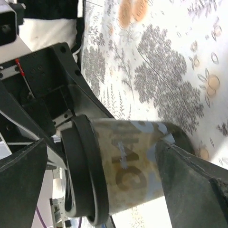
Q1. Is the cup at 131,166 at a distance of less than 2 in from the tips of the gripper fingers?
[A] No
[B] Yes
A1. B

